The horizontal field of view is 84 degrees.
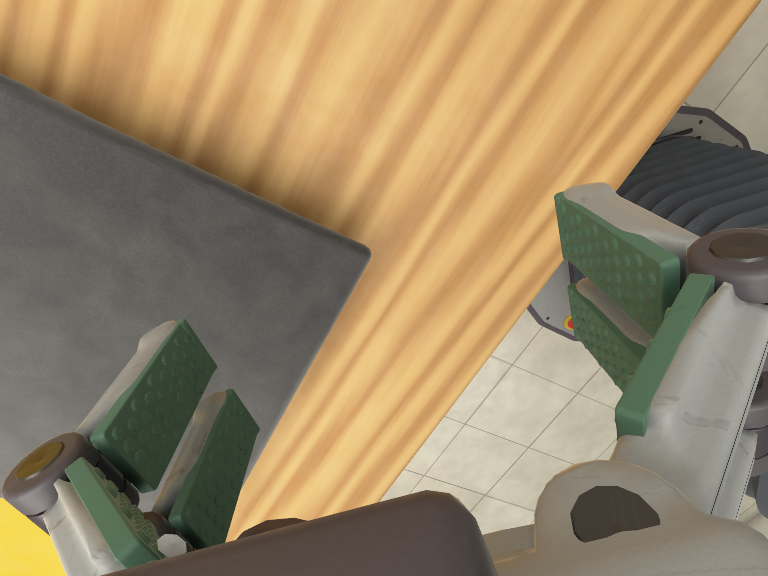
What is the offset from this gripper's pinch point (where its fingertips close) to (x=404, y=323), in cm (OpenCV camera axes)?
(2.3, 3.0, 36.7)

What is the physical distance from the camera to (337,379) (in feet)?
1.75

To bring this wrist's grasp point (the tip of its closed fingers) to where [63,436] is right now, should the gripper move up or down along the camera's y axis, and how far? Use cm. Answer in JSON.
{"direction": "down", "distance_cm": 2.0}

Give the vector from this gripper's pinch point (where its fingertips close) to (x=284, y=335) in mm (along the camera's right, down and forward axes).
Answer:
(-97, 34, 279)

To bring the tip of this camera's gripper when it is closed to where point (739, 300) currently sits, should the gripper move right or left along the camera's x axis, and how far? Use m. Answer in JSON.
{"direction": "right", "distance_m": 0.056}

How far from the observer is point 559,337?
144.7 cm

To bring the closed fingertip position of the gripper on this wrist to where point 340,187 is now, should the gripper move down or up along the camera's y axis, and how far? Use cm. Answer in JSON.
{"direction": "up", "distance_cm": 11.2}

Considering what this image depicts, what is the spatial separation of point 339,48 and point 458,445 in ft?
5.07

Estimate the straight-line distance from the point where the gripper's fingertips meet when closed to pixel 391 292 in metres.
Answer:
0.35

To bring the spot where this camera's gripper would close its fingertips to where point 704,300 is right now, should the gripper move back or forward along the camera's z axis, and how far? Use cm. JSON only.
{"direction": "back", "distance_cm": 6.8}

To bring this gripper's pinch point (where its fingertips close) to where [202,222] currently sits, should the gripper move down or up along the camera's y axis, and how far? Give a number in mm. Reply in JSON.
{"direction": "up", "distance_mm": 66}

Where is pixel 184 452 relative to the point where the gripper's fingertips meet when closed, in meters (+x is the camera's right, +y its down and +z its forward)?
(-0.058, 0.035, -0.012)

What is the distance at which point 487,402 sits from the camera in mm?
1557

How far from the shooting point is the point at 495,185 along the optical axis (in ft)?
1.43

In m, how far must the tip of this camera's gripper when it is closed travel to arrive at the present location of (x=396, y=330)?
0.37

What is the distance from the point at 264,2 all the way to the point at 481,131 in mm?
217

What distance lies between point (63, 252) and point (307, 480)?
427 mm

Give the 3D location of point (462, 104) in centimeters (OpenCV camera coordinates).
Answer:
(7.3, -17.0, 39.8)

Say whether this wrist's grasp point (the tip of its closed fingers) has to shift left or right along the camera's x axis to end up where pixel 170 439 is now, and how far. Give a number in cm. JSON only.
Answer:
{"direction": "left", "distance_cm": 5.5}

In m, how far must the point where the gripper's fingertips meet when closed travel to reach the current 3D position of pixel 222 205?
0.27
